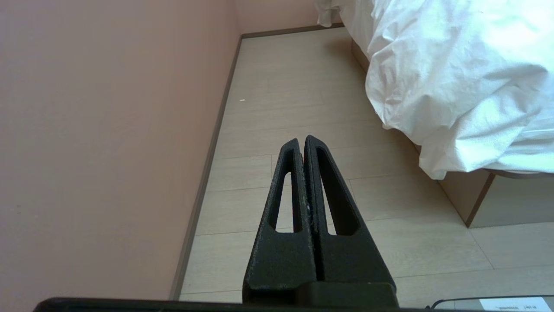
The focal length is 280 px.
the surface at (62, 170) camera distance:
0.438 m
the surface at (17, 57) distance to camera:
0.381 m
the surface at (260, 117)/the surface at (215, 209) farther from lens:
the surface at (260, 117)
